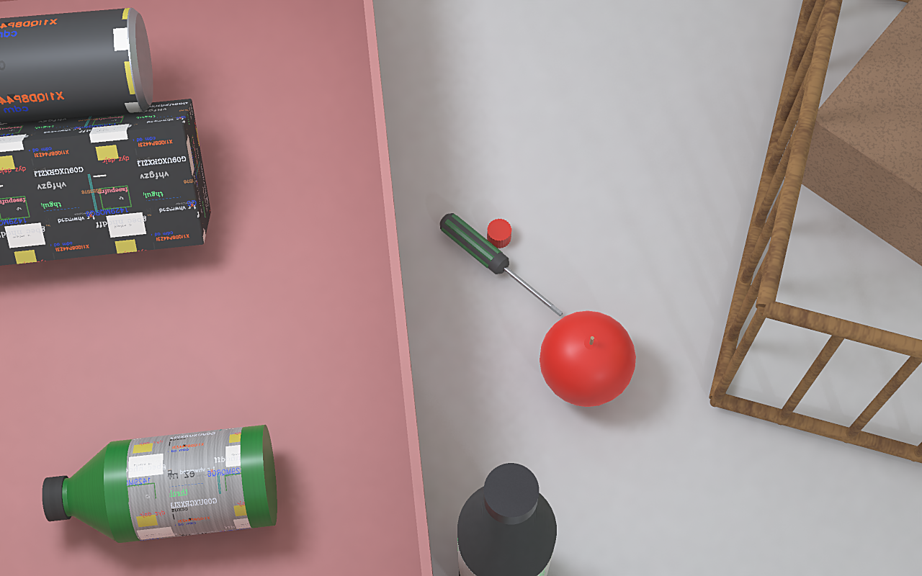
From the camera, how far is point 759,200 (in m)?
1.051

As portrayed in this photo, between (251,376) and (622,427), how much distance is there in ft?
0.899

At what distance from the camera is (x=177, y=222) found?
99.5cm

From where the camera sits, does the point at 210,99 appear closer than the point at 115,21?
No

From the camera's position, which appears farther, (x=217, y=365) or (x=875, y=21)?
(x=875, y=21)

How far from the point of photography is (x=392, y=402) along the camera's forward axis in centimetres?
99.9

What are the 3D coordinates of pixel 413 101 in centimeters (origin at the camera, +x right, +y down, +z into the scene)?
(-3.8, -14.9, 110.1)

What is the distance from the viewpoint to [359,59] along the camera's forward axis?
1113 mm

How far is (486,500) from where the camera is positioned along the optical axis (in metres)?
0.738

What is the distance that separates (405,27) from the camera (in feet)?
3.701

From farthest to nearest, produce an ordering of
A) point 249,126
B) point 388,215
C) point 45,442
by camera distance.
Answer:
point 249,126 → point 45,442 → point 388,215

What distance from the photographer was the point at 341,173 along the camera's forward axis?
42.23 inches

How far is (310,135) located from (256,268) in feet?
0.396

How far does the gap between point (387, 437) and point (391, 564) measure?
9.1cm

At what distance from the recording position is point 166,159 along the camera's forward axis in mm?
974

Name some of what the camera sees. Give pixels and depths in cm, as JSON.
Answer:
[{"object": "bottle", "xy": [506, 526], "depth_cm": 75.7}]

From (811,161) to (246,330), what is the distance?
44.3 centimetres

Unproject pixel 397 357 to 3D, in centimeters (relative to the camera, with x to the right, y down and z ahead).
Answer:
(-4.7, 5.1, 101.3)
